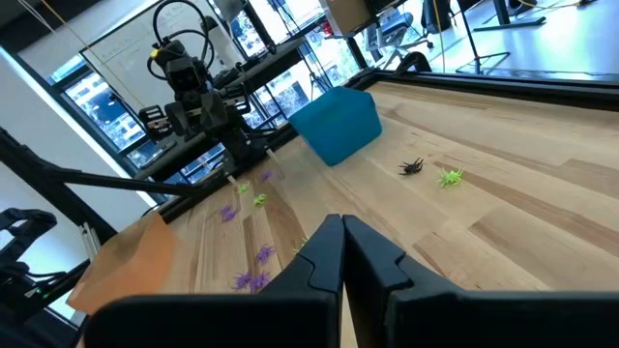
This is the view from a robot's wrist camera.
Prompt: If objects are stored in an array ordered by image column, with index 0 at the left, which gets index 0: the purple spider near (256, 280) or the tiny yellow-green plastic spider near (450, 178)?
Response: the purple spider

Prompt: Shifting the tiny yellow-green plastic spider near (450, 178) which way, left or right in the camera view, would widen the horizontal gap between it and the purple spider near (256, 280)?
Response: right

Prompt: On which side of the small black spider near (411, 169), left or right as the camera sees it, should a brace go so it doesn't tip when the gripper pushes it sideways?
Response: right

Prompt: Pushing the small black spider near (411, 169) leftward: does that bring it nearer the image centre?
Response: yes

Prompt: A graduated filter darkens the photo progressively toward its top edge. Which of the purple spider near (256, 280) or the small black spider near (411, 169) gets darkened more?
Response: the small black spider

